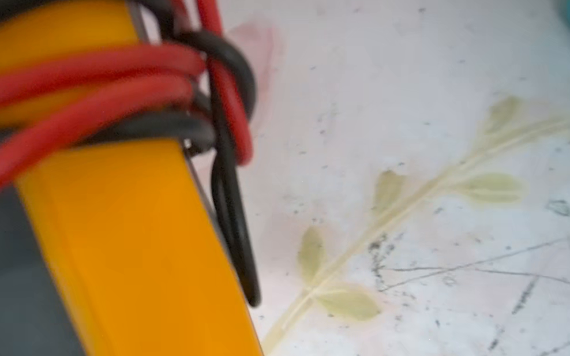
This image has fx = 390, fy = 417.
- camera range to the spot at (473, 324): 18 centimeters.
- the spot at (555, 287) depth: 19 centimeters.
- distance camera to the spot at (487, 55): 20 centimeters.
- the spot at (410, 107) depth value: 20 centimeters.
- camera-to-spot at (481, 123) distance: 20 centimeters.
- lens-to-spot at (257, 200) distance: 20 centimeters.
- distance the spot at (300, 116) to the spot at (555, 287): 13 centimeters.
